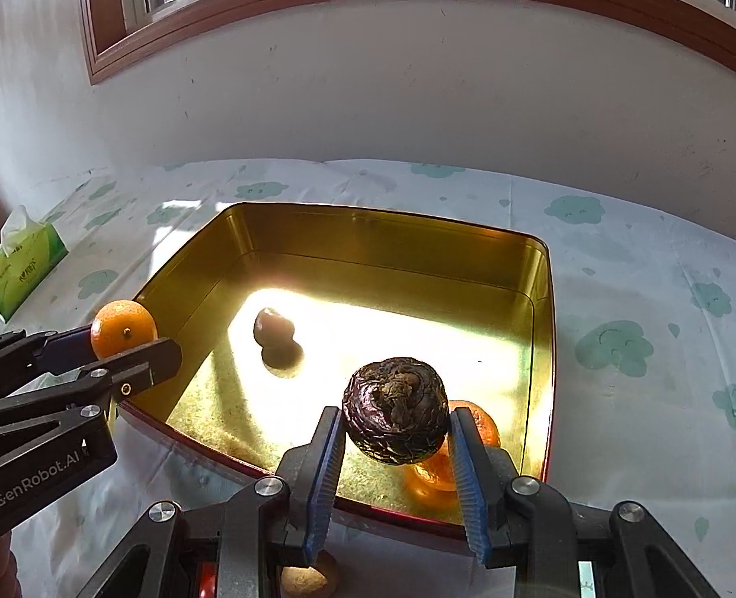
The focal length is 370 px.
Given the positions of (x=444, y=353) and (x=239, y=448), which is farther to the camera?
(x=444, y=353)

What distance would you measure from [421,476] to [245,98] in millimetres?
638

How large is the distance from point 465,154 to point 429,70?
13.7 centimetres

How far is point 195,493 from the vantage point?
0.512 ft

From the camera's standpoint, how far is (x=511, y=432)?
0.168 metres

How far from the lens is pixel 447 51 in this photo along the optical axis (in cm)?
40.3

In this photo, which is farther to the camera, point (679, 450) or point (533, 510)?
point (679, 450)

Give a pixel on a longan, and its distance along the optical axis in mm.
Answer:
[310,580], 109 mm

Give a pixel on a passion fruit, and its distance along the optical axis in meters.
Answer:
(396, 418), 0.104 meters

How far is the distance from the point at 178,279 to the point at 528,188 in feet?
1.114

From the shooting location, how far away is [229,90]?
54.4cm

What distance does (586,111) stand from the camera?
38.0cm

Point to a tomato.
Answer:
(207, 595)

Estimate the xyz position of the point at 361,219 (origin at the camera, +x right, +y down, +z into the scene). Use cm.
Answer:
(-0.5, -5.5, 24.8)

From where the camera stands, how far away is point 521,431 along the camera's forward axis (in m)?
0.168

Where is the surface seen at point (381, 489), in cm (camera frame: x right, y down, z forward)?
(0.5, 8.9, 15.4)

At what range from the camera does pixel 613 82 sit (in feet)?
1.104

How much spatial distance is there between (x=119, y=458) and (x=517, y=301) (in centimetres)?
28.0

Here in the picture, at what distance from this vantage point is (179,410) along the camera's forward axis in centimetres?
19.3

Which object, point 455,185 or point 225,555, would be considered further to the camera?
point 455,185
